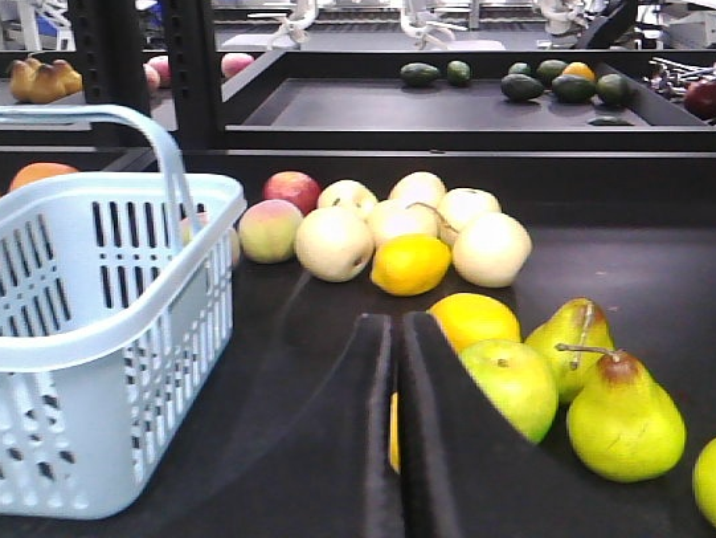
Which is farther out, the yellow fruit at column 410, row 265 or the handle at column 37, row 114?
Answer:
the yellow fruit
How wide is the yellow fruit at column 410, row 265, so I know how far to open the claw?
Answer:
approximately 8.2 centimeters
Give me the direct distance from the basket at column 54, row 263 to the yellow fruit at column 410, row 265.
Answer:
approximately 33.5 centimeters
